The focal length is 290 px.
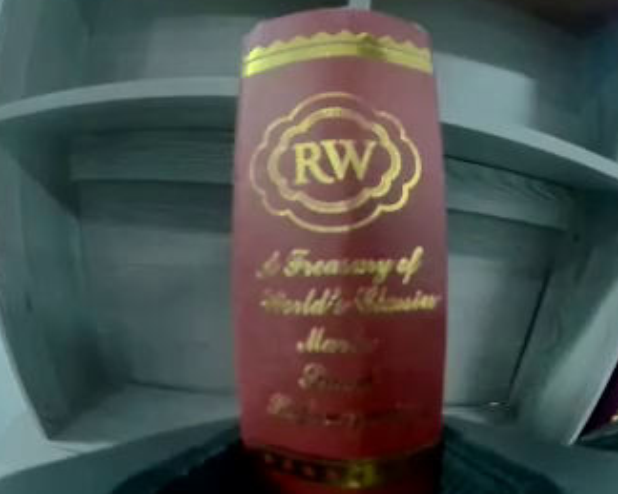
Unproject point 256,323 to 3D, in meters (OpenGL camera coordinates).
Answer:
(-0.013, -0.018, -0.066)

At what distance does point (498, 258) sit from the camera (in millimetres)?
308

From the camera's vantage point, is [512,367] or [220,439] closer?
[220,439]

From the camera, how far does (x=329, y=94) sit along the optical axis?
64 millimetres

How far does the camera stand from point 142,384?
0.359 meters

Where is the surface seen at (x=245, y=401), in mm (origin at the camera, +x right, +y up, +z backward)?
(-17, -39, -66)

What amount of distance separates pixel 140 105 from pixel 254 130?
16.7 cm

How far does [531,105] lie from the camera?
26.6 cm

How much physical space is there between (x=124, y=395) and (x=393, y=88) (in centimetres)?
44.9

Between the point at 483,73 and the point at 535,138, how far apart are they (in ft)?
0.551

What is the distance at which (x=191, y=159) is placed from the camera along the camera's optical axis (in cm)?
27.9

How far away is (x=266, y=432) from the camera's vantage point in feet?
0.205

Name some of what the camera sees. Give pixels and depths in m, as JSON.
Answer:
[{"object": "book", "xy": [344, 229], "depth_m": 0.061}]

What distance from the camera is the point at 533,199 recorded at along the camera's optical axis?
0.888 feet

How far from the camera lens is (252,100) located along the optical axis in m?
0.072

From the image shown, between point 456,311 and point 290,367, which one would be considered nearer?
point 290,367

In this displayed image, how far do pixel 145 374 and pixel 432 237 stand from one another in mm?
429

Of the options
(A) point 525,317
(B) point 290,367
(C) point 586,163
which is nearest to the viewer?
(B) point 290,367
